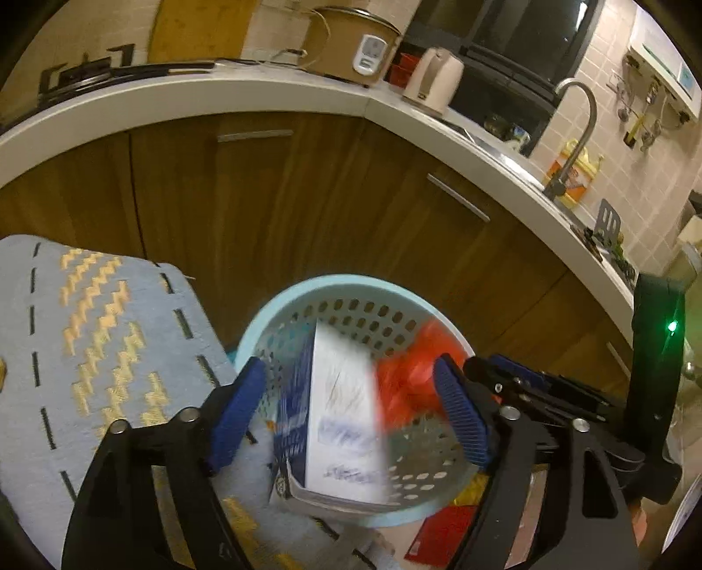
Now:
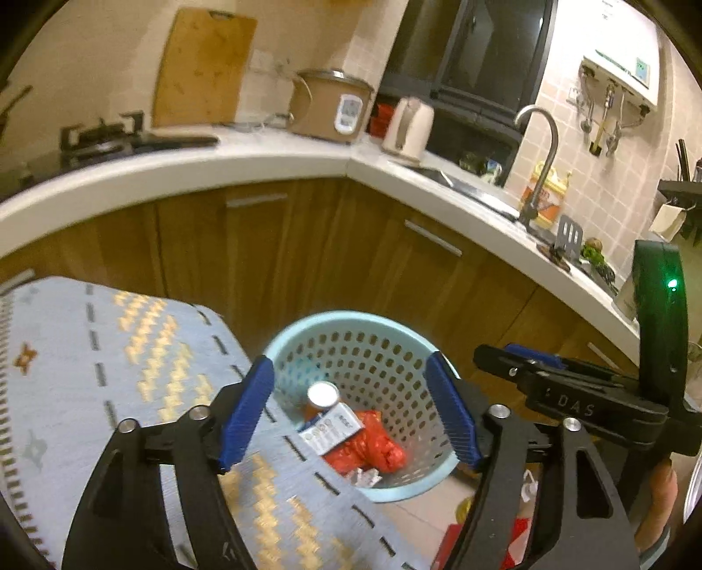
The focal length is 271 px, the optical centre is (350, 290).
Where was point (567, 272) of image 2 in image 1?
[599, 261]
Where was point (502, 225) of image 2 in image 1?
[536, 195]
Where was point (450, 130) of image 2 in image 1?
[477, 89]
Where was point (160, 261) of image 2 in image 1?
[134, 206]
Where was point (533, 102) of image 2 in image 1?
[572, 76]
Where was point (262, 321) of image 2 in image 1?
[254, 274]
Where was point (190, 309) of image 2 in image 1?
[150, 270]
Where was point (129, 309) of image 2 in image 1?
[74, 274]
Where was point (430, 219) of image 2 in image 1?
[457, 176]
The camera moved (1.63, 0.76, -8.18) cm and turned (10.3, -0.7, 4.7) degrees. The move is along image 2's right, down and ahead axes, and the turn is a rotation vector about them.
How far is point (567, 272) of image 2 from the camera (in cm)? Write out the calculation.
In image 1: (599, 261)
Lens distortion: too large to triangulate
Estimated depth ≈ 40.7 cm
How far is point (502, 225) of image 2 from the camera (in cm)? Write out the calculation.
In image 1: (536, 195)
Lens distortion: too large to triangulate
Estimated depth ≈ 49.7 cm
